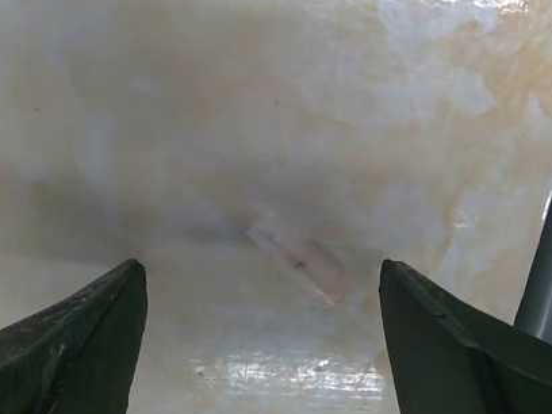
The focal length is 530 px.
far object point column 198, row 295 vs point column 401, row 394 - point column 198, row 295
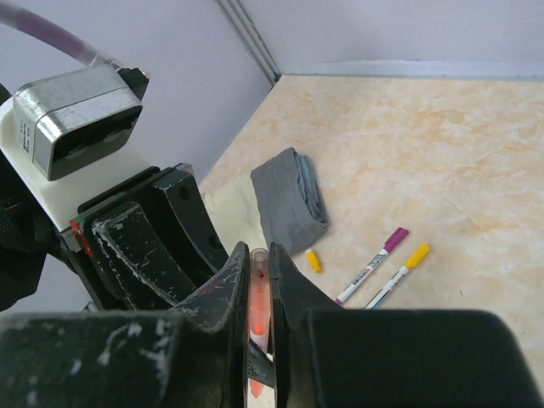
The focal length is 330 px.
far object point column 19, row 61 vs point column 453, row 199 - point column 19, row 61
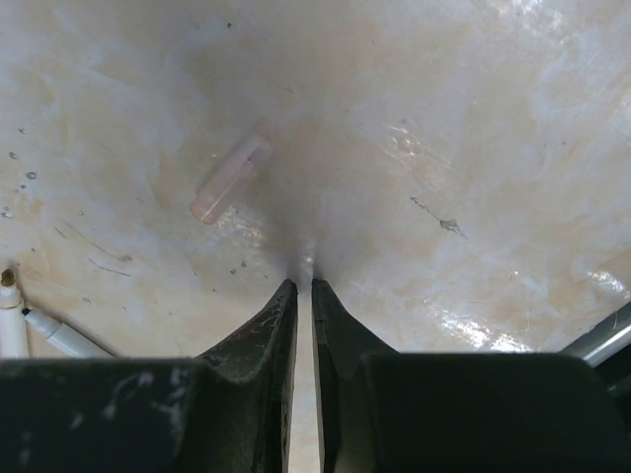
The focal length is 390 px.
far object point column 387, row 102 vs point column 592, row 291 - point column 592, row 291
